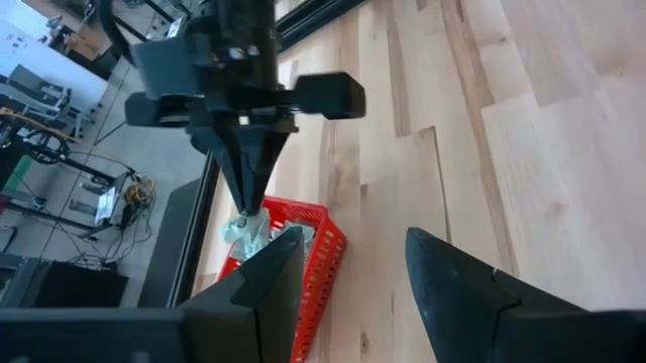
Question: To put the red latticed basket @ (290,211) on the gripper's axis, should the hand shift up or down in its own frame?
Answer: Shift down.

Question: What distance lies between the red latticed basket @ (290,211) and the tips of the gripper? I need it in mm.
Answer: Around 234 mm, I'd say.

